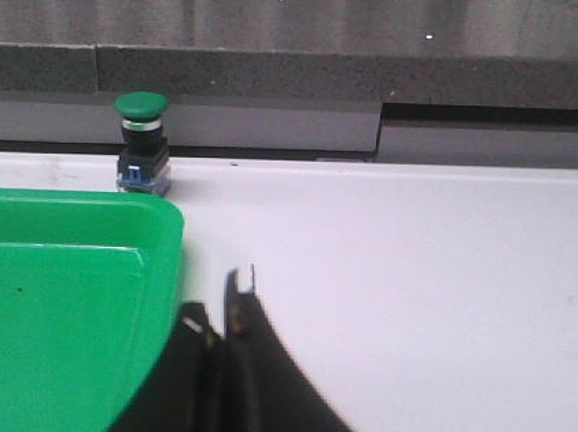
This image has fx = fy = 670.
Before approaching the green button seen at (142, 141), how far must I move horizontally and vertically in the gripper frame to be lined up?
Left: 5.2 cm and down: 7.8 cm.
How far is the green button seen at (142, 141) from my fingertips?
35.9 cm.
